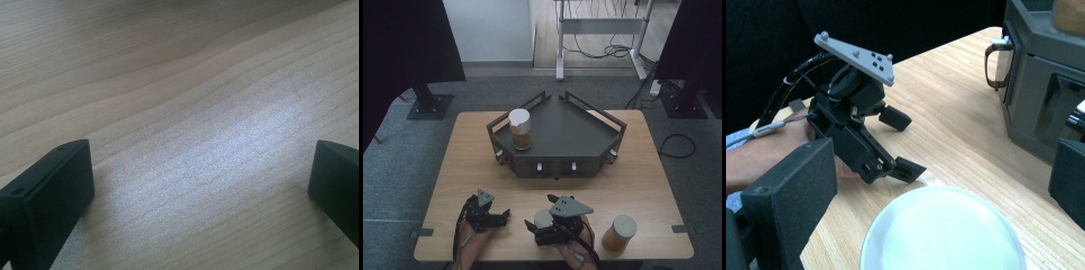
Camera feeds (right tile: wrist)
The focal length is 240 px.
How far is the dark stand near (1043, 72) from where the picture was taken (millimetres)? I'd say 185 mm.
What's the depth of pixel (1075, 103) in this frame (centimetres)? Depth: 17.2 cm.
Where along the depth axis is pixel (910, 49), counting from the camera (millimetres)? Around 1241 mm.
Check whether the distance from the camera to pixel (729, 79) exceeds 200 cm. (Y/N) N
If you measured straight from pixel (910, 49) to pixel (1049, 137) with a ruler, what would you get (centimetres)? Looks like 112.6 cm.
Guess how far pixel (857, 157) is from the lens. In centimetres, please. 19.1 cm or so.
